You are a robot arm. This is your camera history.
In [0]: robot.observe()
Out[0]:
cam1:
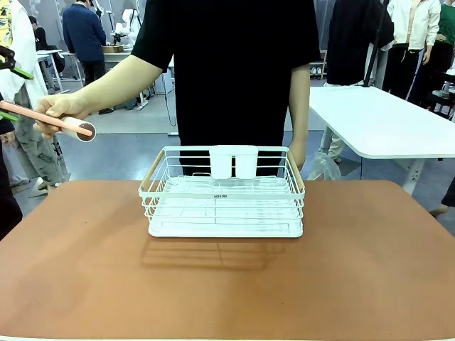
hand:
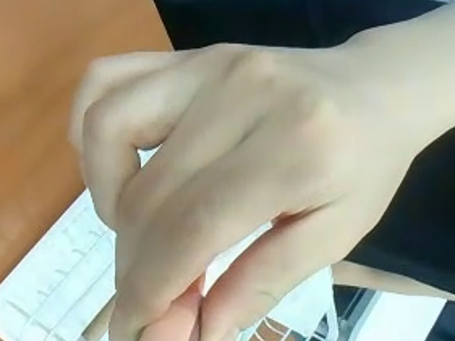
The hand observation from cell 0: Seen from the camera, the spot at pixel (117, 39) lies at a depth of 534 millimeters.
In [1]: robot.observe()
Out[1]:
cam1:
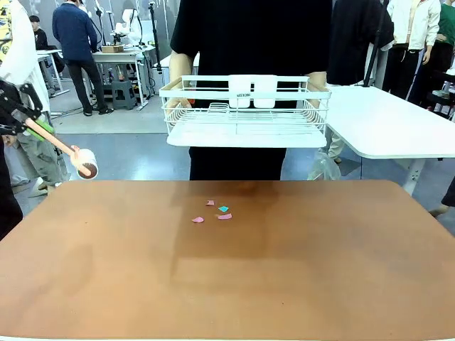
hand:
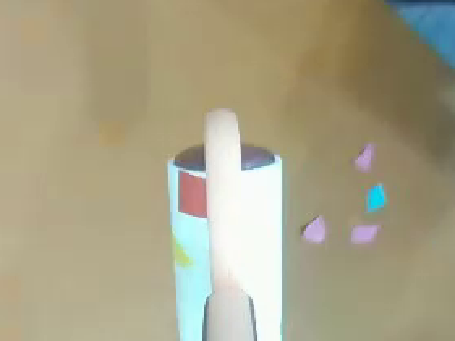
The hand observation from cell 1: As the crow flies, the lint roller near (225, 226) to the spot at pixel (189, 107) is 291 millimeters.
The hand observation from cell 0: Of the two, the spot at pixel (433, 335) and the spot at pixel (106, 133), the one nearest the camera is the spot at pixel (106, 133).
